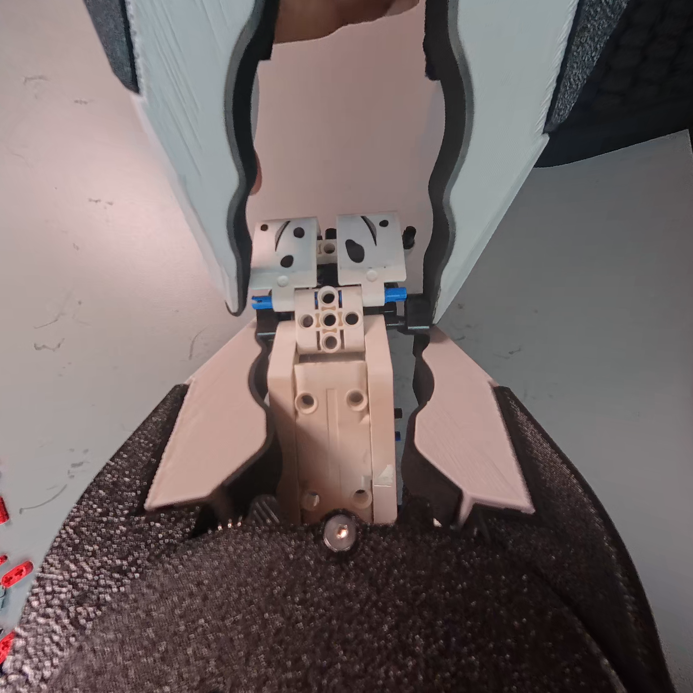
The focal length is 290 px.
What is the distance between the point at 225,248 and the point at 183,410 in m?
0.049

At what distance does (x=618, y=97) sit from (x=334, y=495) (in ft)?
0.857

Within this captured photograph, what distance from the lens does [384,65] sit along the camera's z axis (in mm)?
197

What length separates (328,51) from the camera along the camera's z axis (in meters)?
0.199

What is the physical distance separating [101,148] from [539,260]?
29.9cm

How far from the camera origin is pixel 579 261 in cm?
17.9

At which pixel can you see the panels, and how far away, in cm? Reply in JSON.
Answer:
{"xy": [360, 251], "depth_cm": 10.7}

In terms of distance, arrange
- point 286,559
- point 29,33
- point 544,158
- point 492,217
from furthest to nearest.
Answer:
point 29,33 > point 544,158 > point 492,217 > point 286,559

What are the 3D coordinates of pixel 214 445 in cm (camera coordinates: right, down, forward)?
(-3.3, 2.4, 7.2)

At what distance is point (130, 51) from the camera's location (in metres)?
0.060

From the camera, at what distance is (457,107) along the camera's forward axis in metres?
0.071

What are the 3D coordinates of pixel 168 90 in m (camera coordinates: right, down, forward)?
(-0.039, -0.056, 0.064)

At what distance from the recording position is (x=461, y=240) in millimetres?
86

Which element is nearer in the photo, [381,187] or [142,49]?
[142,49]

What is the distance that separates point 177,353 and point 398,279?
152mm

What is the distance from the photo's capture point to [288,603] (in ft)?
0.143

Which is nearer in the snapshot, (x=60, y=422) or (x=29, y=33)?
(x=60, y=422)

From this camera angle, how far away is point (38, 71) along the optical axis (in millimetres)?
206
